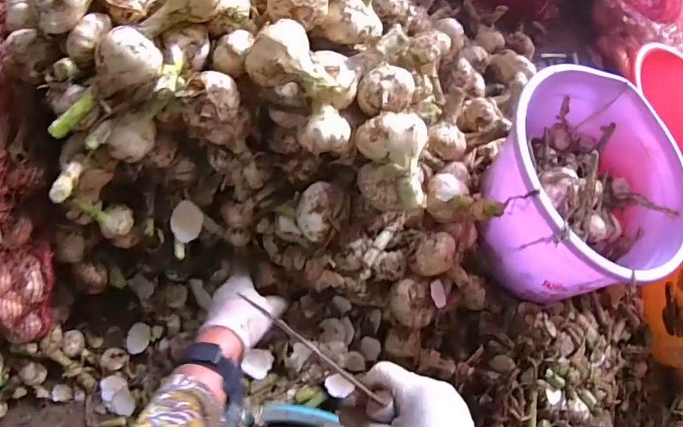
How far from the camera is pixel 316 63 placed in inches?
16.08

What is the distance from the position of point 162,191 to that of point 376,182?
0.226m

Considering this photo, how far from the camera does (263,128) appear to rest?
49.2 centimetres

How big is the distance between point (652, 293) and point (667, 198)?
0.228 metres

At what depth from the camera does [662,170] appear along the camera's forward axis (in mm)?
496

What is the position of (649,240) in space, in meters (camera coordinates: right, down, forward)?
(0.399, 0.015, 0.501)

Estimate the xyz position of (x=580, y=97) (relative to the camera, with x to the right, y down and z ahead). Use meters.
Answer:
(0.323, -0.167, 0.551)

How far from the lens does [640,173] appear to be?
535mm

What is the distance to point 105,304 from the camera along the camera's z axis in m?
0.566

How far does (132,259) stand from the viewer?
0.522m

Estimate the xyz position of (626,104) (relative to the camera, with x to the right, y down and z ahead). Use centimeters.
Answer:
(39.3, -16.5, 53.8)

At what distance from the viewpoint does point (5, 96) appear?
347mm

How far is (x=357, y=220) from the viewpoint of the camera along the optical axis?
20.37 inches

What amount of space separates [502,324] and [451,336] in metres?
0.073

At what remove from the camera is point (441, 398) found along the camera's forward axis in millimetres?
313
